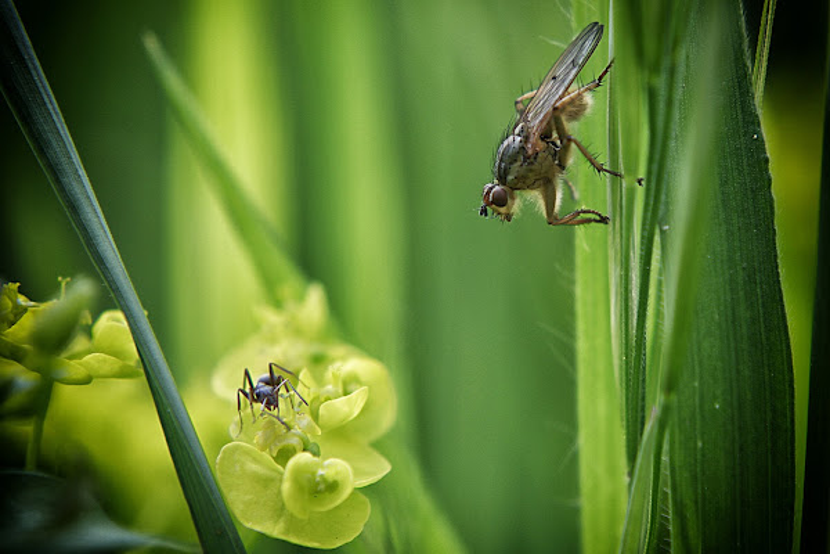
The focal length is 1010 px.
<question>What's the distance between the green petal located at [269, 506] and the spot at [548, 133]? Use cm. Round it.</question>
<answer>3 centimeters.</answer>
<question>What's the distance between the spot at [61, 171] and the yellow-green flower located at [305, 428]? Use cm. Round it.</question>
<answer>2 centimeters.</answer>
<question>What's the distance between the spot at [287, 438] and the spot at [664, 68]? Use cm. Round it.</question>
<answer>3 centimeters.</answer>
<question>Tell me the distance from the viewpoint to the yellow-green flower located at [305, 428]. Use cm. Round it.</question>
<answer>5 centimeters.</answer>
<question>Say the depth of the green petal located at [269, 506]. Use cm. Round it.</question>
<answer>5 centimeters.</answer>
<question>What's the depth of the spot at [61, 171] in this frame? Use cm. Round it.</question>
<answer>5 centimeters.</answer>
